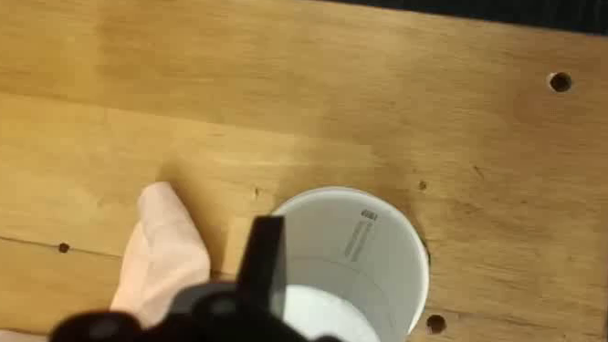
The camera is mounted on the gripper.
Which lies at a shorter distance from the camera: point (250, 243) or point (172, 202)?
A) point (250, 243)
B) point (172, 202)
A

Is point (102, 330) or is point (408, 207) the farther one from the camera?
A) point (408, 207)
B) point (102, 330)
A

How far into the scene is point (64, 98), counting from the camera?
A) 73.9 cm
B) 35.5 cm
B

